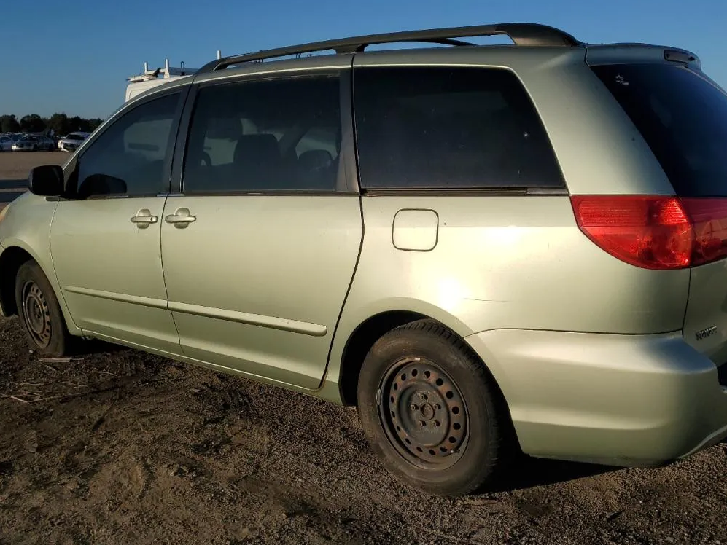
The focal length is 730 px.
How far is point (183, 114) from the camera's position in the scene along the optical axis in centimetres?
407

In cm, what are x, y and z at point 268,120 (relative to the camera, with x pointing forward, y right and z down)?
(370, -48, -77)

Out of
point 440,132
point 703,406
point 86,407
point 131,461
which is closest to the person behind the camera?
point 703,406

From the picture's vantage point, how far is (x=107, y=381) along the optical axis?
468 centimetres

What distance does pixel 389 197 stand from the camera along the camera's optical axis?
305 cm

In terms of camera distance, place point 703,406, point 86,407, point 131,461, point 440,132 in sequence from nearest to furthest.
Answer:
1. point 703,406
2. point 440,132
3. point 131,461
4. point 86,407

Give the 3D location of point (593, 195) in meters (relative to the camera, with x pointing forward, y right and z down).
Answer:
(2.52, 0.81, -0.27)

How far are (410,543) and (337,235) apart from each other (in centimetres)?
129

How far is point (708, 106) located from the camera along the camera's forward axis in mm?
3029

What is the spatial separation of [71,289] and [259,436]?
1749mm

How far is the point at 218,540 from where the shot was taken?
9.22 feet

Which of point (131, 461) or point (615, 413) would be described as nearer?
point (615, 413)

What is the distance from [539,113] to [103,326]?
10.1 ft

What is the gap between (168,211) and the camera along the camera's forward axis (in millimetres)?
3955

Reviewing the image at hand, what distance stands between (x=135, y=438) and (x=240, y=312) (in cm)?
88

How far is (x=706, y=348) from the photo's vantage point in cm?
256

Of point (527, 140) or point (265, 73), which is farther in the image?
point (265, 73)

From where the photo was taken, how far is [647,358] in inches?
95.5

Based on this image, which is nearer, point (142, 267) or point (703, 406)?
point (703, 406)

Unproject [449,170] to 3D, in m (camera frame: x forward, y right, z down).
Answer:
(2.92, 0.35, -0.41)

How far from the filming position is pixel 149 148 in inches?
169

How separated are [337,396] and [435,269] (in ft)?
3.02

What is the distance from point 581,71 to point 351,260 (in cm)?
119
